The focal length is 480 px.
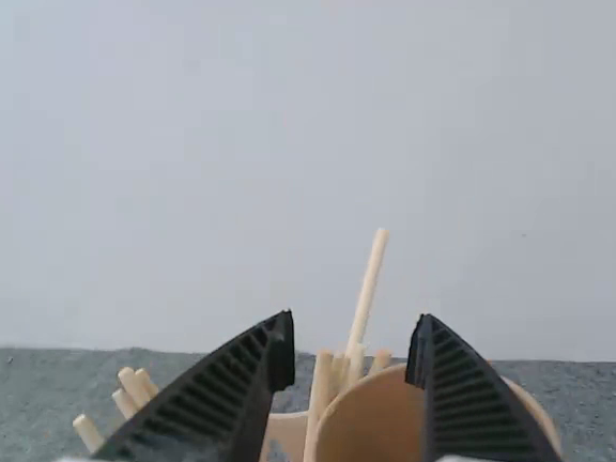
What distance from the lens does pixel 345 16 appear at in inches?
14.34

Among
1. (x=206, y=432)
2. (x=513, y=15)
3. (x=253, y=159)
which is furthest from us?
(x=253, y=159)

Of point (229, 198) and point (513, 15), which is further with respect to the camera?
point (229, 198)

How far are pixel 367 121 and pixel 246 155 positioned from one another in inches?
4.31

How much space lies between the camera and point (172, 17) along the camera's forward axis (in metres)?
0.39

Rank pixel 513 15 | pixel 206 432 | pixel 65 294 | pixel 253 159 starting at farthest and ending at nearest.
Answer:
1. pixel 65 294
2. pixel 253 159
3. pixel 513 15
4. pixel 206 432

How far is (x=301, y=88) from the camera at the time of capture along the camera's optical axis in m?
0.39

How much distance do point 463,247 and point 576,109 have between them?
14.2cm

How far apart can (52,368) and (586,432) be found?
0.51 metres

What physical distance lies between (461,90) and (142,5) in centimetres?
25.9

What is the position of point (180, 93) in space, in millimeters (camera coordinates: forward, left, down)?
(411, 107, -115)

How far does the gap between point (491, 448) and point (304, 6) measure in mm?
356

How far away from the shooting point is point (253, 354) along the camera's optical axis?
0.11 meters

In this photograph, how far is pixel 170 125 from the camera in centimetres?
42.5

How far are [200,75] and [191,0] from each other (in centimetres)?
5.5

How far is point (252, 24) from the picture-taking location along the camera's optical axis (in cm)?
37.9

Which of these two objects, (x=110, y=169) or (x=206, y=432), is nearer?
(x=206, y=432)

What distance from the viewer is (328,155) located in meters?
0.41

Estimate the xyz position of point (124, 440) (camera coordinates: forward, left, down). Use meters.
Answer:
(0.082, 0.030, 0.035)

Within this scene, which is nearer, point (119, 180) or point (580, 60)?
point (580, 60)

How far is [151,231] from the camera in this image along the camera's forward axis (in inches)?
18.59

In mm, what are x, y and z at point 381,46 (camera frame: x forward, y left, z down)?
(369, -56, -142)

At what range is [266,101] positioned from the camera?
401 millimetres
